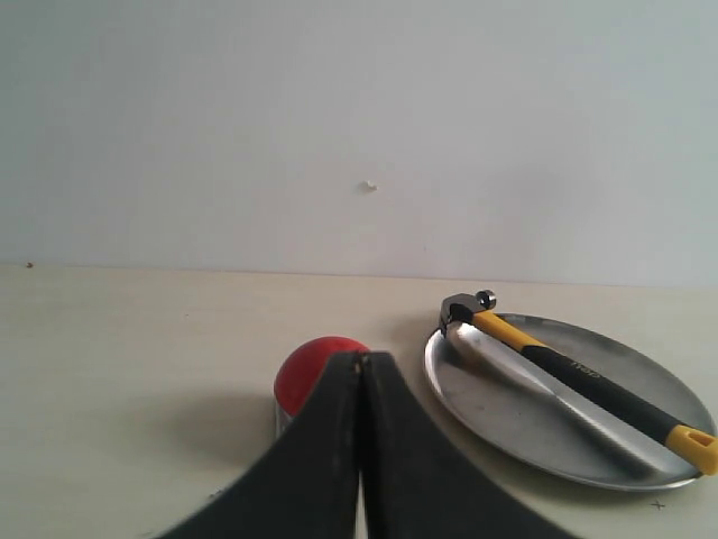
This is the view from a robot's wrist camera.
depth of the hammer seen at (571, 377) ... 482mm
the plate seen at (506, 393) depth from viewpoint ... 514mm
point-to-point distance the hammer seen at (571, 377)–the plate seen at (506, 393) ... 62mm
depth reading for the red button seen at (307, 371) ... 409mm
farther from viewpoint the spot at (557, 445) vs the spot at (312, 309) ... the spot at (312, 309)
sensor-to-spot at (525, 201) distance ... 724mm
